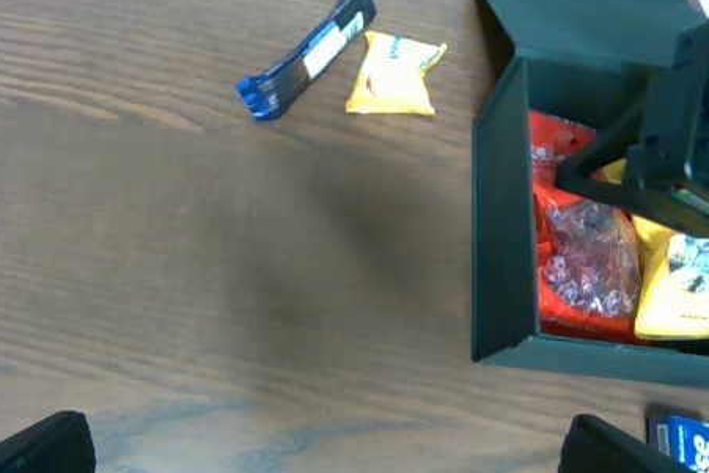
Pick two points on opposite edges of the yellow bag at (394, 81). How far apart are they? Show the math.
Physical size ≈ 5.4 cm
Opposite edges: (389, 112), (402, 40)
Apparent size = sqrt((402 - 389)^2 + (112 - 40)^2) = 73 px
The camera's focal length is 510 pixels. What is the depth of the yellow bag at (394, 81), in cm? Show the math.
Depth = focal length * physical size / apparent size = 510 * 5.4 / 73 = 37.7 cm
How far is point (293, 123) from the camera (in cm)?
37.5
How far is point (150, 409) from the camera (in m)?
0.300
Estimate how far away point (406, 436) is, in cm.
30.7
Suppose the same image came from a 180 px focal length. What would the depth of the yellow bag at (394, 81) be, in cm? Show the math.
Depth = focal length * physical size / apparent size = 180 * 5.4 / 73 = 13.3 cm
